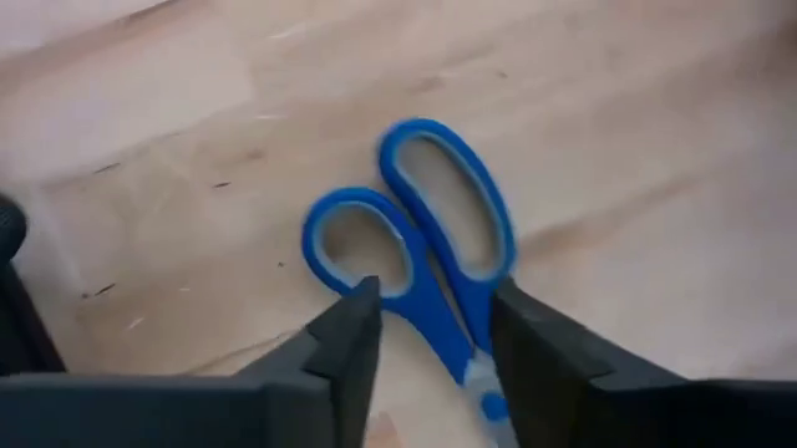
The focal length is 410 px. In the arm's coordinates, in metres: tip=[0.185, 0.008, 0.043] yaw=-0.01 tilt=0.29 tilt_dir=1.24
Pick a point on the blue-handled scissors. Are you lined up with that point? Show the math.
Blue-handled scissors: at (430, 249)
Where the gripper would land: (415, 266)
Offset right in the image ≈ 0.006 m
Offset up in the image ≈ 0.007 m
Image right, in the arm's axes = (cos(yaw), sin(yaw)) = (cos(-0.01), sin(-0.01)) = (1.000, -0.010)
Image up, in the arm's axes = (-sin(yaw), cos(yaw)) = (0.010, 1.000)
Move = offset right * image right + offset up * image up = 0.006 * (1.000, -0.010) + 0.007 * (0.010, 1.000) = (0.006, 0.007) m
Target = tip + move = (0.185, 0.008) + (0.006, 0.007) = (0.191, 0.015) m
Distance to move = sqrt(0.006^2 + 0.007^2) = 0.009 m
Lined up (within 0.02 m)? 0.009 < 0.02, so yes
